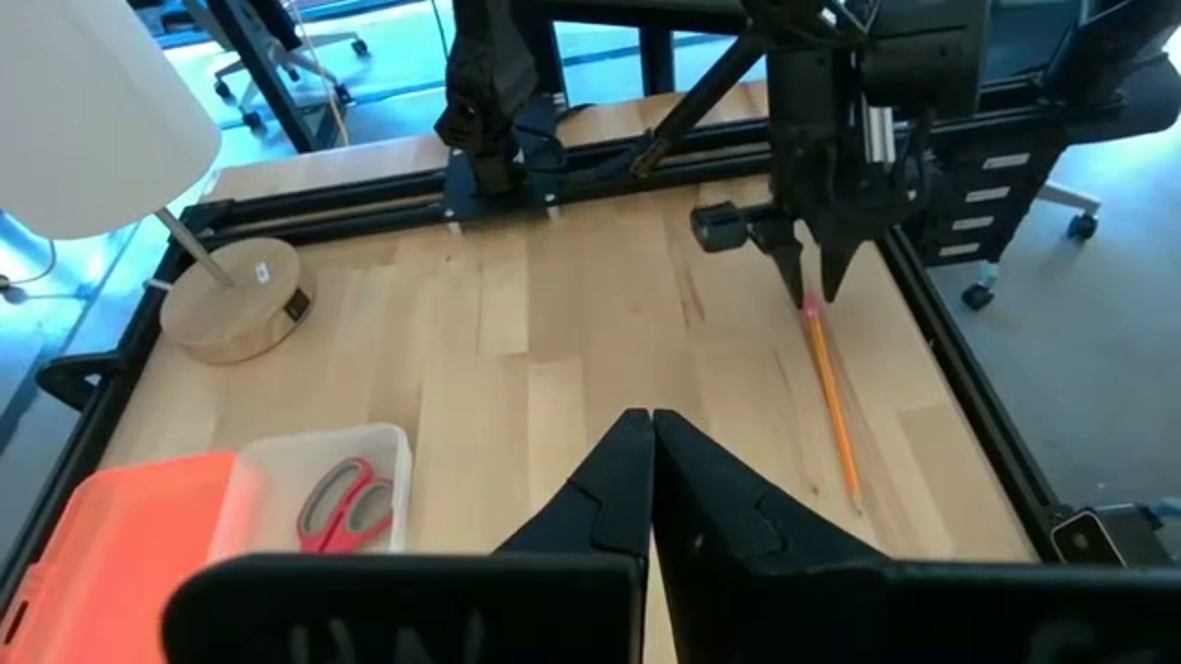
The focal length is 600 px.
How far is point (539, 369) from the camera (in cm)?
51.9
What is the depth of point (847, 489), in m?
0.42
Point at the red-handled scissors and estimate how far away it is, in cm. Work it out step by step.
Pixel: (338, 528)
Opposite edges: (303, 505), (390, 505)
Apparent size = 390 - 303 = 87 px
Physical size ≈ 6.8 cm
Distance from the camera = focal length * physical size / apparent size = 600 * 6.8 / 87 = 46.9 cm
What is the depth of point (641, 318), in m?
0.54
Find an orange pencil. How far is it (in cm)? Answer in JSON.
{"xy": [825, 371], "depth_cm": 47.8}
